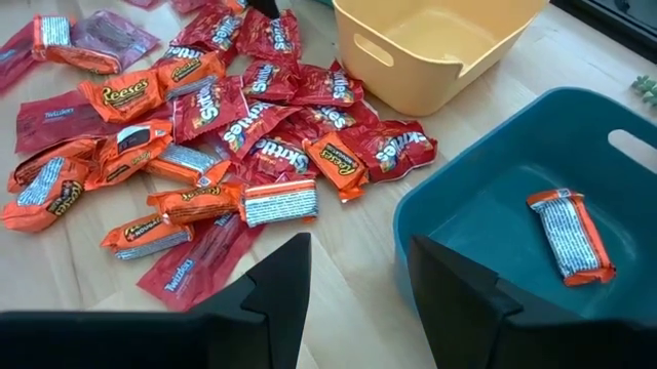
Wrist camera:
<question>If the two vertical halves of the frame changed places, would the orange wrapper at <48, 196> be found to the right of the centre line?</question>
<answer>yes</answer>
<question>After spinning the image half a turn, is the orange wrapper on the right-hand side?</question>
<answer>yes</answer>
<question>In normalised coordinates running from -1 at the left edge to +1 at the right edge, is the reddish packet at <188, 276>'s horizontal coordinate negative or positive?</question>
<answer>negative</answer>
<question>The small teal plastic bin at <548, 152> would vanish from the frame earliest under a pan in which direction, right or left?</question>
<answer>left</answer>
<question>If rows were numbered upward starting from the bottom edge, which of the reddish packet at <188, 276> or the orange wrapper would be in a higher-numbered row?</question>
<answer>the orange wrapper</answer>
